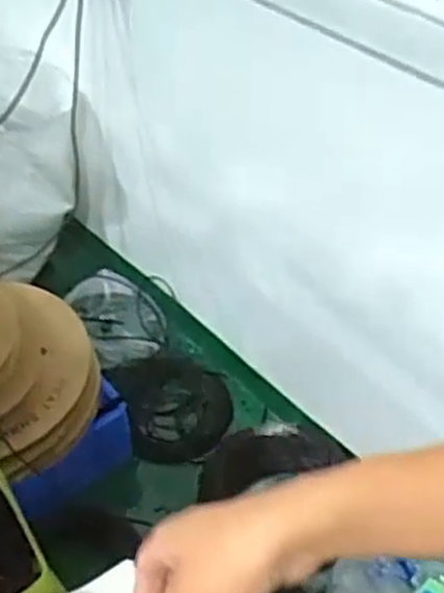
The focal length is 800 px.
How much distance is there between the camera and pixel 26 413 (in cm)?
140.0

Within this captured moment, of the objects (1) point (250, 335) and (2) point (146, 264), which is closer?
(1) point (250, 335)

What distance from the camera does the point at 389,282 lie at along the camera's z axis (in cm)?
127.4

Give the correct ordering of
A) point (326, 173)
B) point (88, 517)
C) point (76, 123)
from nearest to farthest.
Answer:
point (326, 173) → point (88, 517) → point (76, 123)

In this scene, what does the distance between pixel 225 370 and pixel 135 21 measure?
29.57 inches

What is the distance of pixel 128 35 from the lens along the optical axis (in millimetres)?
1432

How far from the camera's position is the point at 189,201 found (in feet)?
4.928

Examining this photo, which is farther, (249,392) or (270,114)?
(249,392)

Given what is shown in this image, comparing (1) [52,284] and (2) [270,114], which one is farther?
(1) [52,284]

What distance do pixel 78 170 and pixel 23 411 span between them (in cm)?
64.9

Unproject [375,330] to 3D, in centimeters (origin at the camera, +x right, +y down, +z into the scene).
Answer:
(25.4, 5.8, 133.7)

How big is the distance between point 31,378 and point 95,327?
13.63 inches

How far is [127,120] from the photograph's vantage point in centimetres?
157.2

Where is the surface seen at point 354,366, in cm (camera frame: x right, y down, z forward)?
(23.3, 12.3, 140.8)

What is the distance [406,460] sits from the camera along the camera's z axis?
0.422 metres

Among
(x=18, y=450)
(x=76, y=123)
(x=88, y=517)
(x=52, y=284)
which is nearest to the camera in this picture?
(x=18, y=450)

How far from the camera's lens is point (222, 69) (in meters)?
1.237

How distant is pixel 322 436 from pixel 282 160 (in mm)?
597

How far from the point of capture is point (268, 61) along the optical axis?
3.760ft

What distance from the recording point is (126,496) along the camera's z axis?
5.631 ft

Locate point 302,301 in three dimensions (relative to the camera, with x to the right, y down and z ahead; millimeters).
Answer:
(144, 10, 1441)

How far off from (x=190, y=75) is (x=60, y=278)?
3.180 ft

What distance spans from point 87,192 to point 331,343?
747 millimetres
